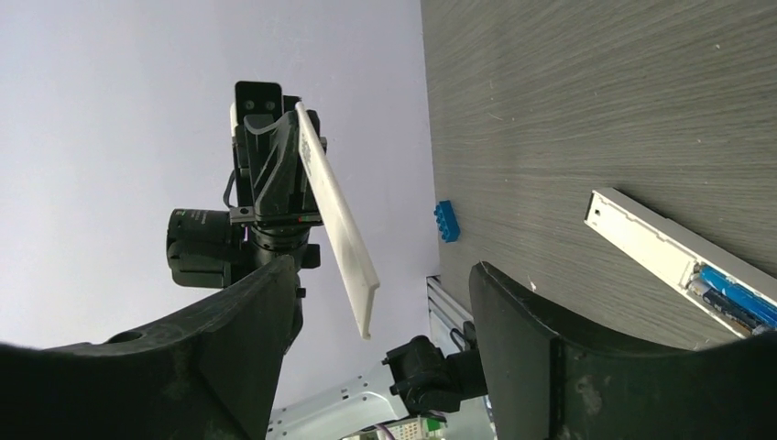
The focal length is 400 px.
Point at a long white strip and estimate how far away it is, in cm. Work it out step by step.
Location: (654, 240)
Edge pixels: (663, 280), (694, 234)
Size in the image = √((694 - 663)² + (280 - 234)²) = 55 px
Physical size ≈ 3.4 cm
Depth = focal length · physical size / size in the image = 400 · 3.4 / 55 = 24.7 cm
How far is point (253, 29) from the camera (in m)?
0.699
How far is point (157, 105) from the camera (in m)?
0.686
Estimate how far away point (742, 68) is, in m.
0.211
